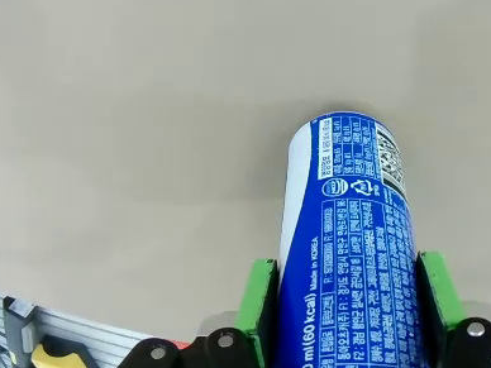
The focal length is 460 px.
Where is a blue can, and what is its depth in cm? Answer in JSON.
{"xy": [349, 353], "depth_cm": 10.6}
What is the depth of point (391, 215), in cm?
15.6
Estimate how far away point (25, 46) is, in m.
0.218
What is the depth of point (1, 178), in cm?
26.7
